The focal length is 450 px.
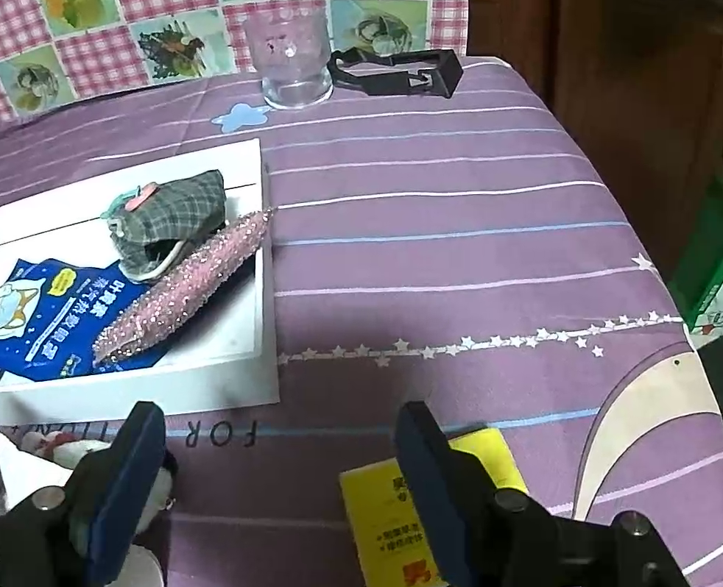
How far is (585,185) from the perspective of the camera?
311mm

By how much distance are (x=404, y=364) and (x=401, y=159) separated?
186 mm

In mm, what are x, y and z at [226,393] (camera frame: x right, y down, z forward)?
(-60, 45, 193)

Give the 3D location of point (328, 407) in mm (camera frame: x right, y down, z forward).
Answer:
(-14, 53, 205)

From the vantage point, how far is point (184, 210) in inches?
8.67

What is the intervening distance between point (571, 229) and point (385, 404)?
177mm

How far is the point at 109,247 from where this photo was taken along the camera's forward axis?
0.292 metres

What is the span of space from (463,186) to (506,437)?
0.612 ft

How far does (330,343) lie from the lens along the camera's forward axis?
0.754 ft

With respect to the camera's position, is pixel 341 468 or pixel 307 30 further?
pixel 307 30

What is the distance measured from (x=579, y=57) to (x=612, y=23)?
0.073 meters

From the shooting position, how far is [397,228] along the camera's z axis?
0.942 feet

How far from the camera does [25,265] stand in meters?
0.267

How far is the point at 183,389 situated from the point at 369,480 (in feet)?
0.296

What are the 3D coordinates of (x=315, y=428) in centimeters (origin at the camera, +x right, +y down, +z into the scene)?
(-2.0, 6.1, 19.8)

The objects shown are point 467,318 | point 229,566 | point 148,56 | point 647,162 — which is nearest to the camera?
point 229,566

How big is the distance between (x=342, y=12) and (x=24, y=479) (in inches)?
21.09

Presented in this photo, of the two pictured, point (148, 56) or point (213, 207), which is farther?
point (148, 56)

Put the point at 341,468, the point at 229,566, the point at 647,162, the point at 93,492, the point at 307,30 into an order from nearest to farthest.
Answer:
the point at 93,492, the point at 229,566, the point at 341,468, the point at 307,30, the point at 647,162

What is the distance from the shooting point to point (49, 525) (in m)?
0.058

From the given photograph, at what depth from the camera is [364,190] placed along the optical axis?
31.7cm

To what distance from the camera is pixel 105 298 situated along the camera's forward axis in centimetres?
24.2

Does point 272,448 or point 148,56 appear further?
point 148,56
